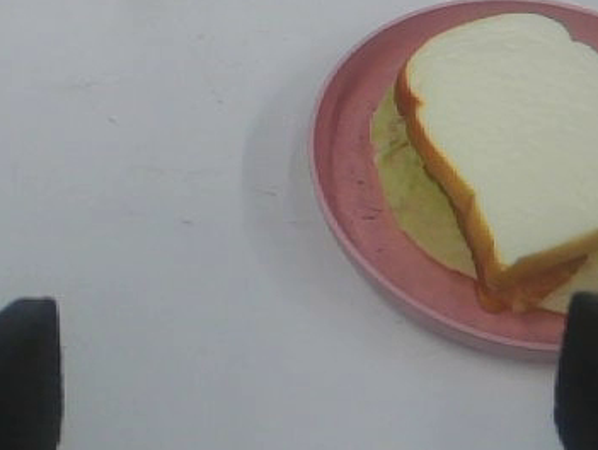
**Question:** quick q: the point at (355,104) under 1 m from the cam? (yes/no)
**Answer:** Yes.

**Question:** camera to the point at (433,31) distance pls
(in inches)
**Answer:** Close to 18.1 in.

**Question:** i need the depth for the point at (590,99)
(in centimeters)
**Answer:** The point at (590,99) sits about 39.4 cm away.

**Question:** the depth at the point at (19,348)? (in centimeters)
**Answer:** Maybe 10.4 cm.

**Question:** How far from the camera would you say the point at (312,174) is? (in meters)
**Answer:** 0.402 m, roughly.

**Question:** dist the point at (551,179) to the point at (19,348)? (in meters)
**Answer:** That's roughly 0.305 m.

